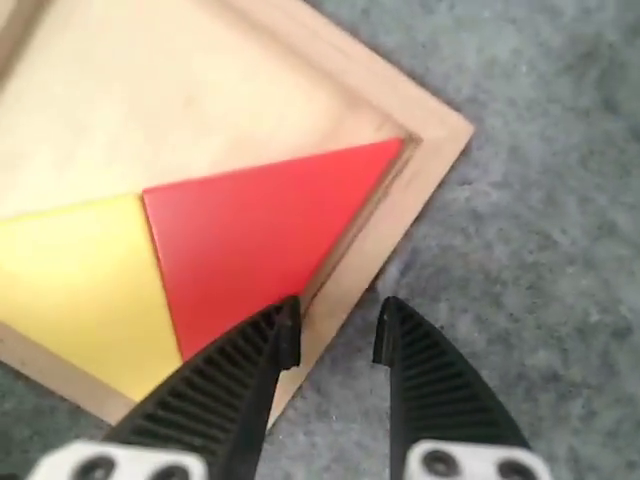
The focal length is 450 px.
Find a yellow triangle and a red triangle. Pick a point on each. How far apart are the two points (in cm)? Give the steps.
Yellow triangle: at (81, 284), depth ~ 13.8 cm
Red triangle: at (243, 237), depth ~ 13.8 cm
Gap across the image ~ 5.1 cm
Depth gap = 13.8 - 13.8 = 0.0 cm
Distance = sqrt(gap across the image**2 + depth gap**2) = sqrt(5.1**2 + 0.0**2) = 5.1 cm
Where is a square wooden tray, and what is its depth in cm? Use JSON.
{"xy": [127, 95], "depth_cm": 13.5}
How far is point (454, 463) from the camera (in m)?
0.07
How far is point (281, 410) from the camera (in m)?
0.14
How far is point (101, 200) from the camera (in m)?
0.14
